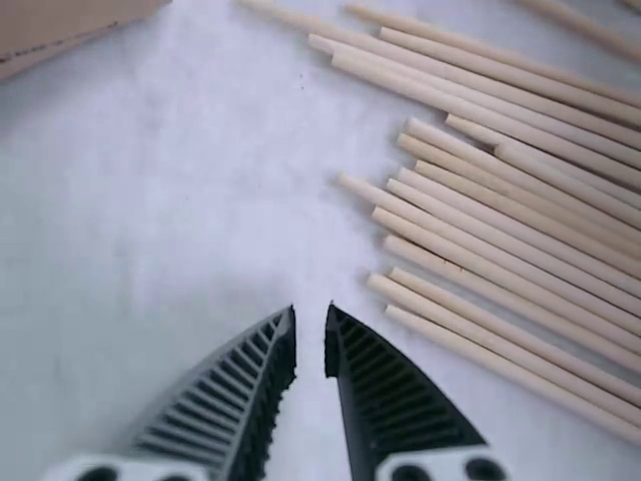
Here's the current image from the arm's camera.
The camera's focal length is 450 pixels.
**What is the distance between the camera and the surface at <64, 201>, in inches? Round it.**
7

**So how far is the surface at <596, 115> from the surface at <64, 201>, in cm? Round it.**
21

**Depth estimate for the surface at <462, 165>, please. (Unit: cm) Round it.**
17

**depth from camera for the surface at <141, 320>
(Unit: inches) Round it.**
6

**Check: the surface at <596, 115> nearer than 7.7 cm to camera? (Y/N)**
N.

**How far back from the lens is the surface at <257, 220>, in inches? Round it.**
7

